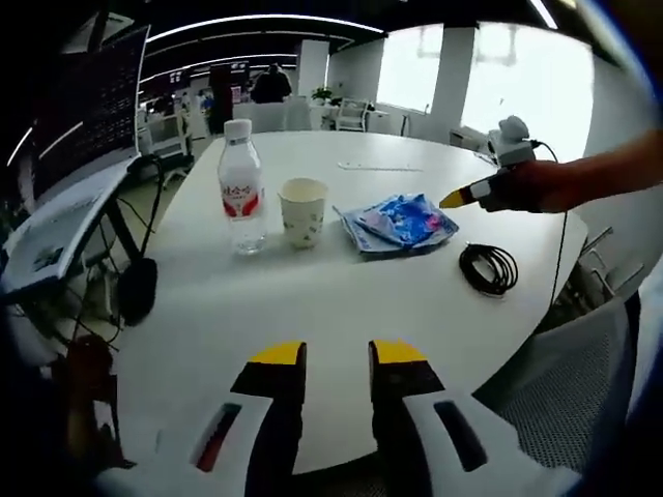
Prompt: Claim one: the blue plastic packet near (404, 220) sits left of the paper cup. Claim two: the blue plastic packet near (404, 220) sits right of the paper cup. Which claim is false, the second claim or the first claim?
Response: the first claim

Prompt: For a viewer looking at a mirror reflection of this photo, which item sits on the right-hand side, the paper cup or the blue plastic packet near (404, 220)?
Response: the paper cup

